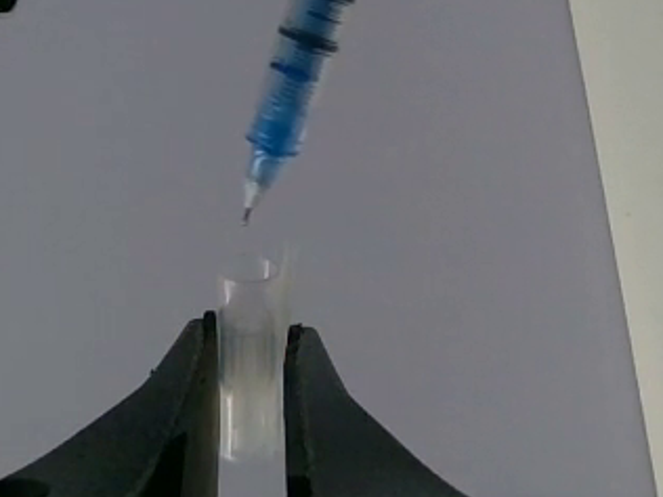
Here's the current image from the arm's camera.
From the spot at pixel <97, 128>, how far is the spot at pixel <34, 177> (cm)? Answer: Roughly 6.5 centimetres
What's the range from the camera to the spot at pixel <588, 489> (cm)? Answer: Roughly 64.5 centimetres
Range to the spot at pixel <494, 449> (cm)? Answer: Roughly 64.5 centimetres
need distance the spot at pixel <494, 449> to the spot at pixel <588, 489>
Give it in cm. Answer: Roughly 7.9 centimetres
